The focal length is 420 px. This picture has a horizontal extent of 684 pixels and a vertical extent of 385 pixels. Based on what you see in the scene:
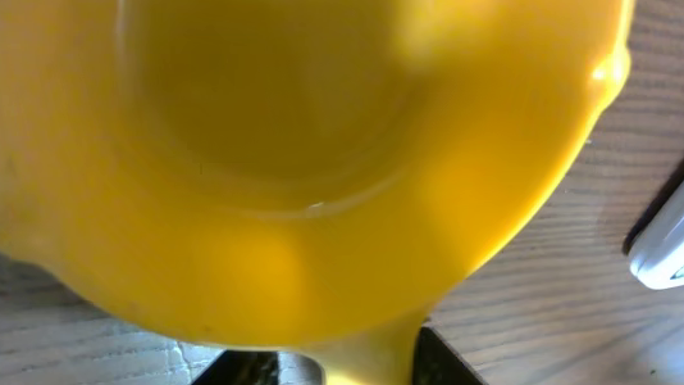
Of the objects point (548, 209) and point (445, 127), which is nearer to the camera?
point (445, 127)

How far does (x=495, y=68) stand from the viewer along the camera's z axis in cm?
7.6

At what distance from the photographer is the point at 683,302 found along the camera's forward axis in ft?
0.663

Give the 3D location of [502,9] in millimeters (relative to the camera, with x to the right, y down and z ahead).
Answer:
(27, -31, 71)

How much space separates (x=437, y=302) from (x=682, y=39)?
8.8 cm

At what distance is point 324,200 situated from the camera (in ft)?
0.263

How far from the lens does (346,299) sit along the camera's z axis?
0.254 ft

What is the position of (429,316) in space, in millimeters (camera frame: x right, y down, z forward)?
(26, 37, 122)

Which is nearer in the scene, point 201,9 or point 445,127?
point 201,9

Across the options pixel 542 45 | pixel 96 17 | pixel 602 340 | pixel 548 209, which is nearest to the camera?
pixel 96 17

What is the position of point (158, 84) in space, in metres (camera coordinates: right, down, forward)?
(-0.027, -0.016, 0.061)

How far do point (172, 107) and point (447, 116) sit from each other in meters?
0.049

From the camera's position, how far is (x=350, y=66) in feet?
0.231

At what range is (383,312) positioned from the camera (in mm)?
80

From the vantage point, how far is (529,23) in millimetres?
73

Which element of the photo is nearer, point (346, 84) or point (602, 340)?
point (346, 84)

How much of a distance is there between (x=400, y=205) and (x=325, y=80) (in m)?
0.029

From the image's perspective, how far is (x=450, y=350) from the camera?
79 mm

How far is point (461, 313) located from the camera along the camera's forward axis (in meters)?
0.128

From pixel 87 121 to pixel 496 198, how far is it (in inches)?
2.89

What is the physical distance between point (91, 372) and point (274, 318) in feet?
0.149

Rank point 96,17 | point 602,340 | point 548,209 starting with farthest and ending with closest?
point 602,340
point 548,209
point 96,17

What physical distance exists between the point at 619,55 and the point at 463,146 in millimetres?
41
